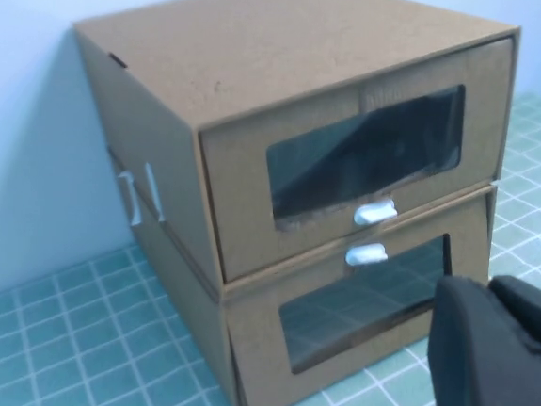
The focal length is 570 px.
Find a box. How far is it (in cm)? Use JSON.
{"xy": [246, 97], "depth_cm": 39.4}
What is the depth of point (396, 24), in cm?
49.0
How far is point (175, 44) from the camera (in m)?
0.524
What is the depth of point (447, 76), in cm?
44.3
